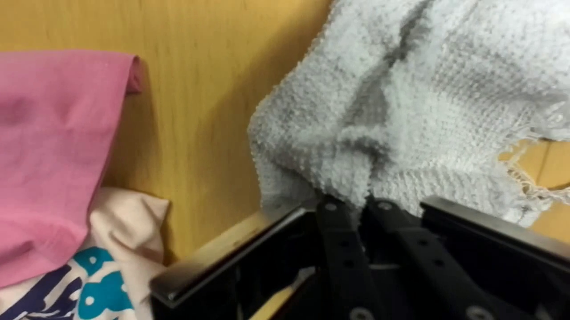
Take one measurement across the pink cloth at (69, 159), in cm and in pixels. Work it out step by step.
Physical span: about 12.4 cm
Endpoints: (69, 50), (69, 258)
Apparent span = 258 - 50 = 208 px
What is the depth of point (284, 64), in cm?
19.6
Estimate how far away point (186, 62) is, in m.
0.195
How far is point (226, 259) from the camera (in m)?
0.095
